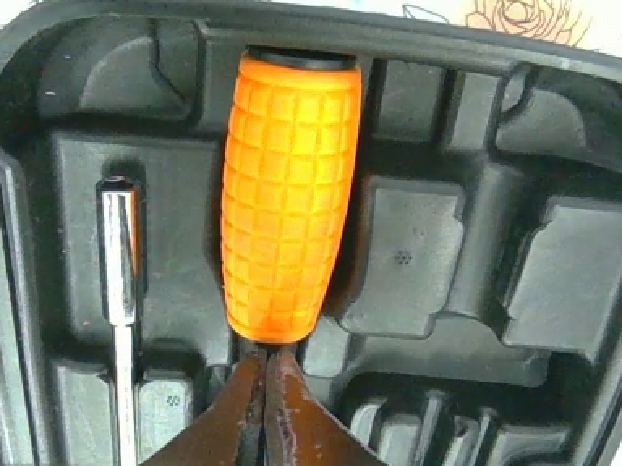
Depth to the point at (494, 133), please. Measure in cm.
15.1
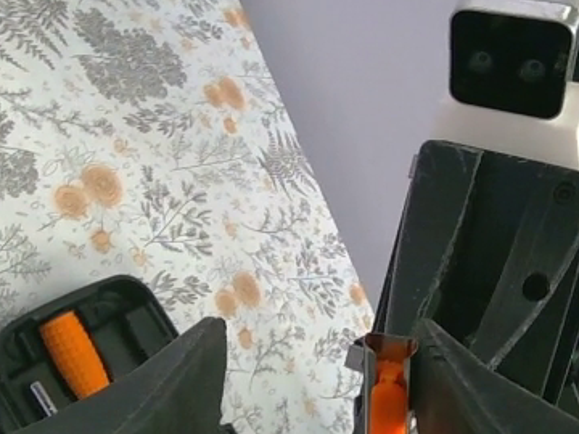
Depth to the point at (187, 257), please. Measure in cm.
59.4
